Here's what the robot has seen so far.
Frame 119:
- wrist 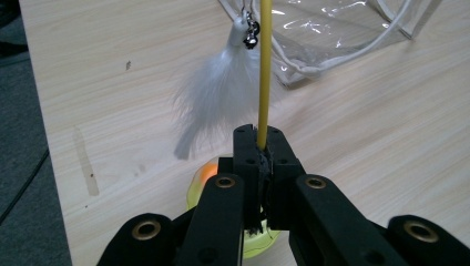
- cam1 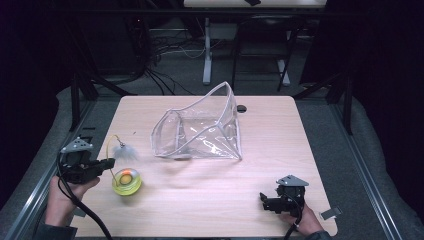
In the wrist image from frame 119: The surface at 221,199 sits 3 inches from the camera.
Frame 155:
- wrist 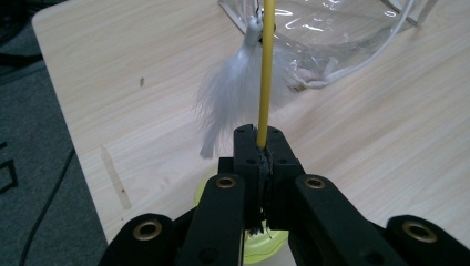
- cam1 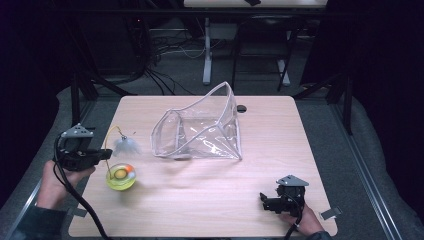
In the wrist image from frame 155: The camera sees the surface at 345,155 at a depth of 12 inches.
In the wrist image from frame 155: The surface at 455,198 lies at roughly 11 inches from the camera.
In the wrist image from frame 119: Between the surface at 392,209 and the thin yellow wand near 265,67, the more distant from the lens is the surface at 392,209.
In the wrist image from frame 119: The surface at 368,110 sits 13 inches from the camera.
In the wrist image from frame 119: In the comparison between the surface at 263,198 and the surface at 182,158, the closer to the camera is the surface at 263,198.
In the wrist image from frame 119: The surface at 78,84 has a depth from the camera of 12 inches.
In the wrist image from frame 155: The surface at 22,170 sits 37 inches from the camera.
